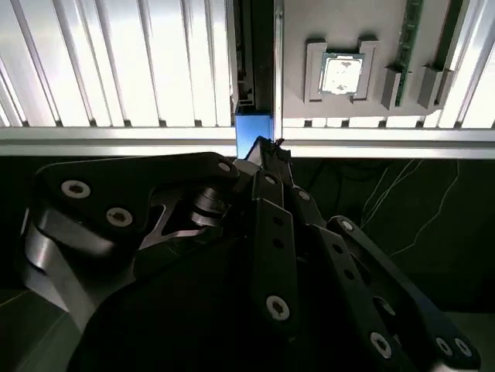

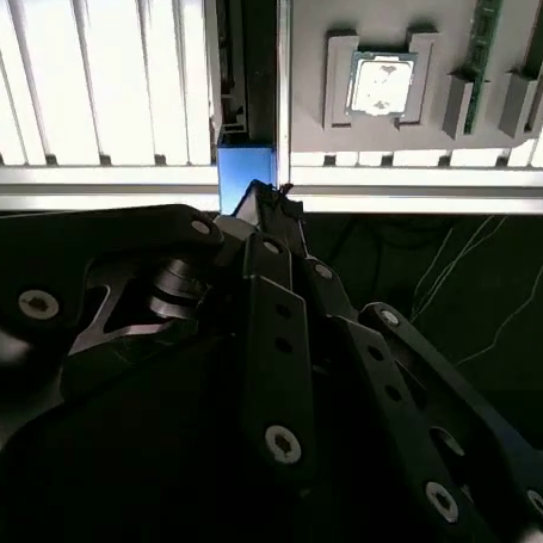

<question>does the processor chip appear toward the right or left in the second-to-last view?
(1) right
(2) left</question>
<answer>1</answer>
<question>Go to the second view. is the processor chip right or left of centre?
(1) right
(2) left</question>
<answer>1</answer>
